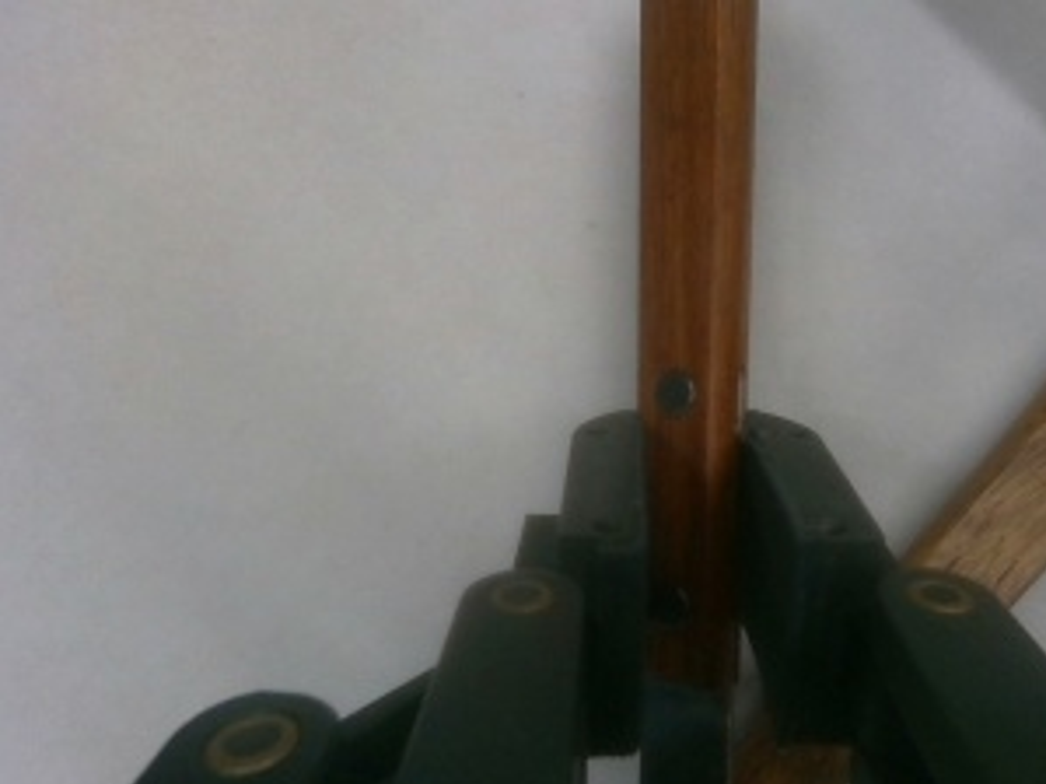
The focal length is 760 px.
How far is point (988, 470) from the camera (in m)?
0.107
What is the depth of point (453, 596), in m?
0.118
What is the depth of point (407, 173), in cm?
12.4
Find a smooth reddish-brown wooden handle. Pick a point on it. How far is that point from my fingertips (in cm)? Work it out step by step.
Where the fingertips would meet: pixel (682, 464), depth ≈ 11.2 cm
Smooth reddish-brown wooden handle: pixel (687, 99), depth ≈ 8.2 cm
Ahead = object depth - fingertip depth = 8.2 - 11.2 = -3.0 cm
Right of the fingertips ≈ -0.2 cm
Down from the fingertips ≈ -4.1 cm
Distance = sqrt(ahead^2 + right^2 + down^2) = sqrt((-3.0)^2 + (-0.2)^2 + (-4.1)^2) = 5.1 cm
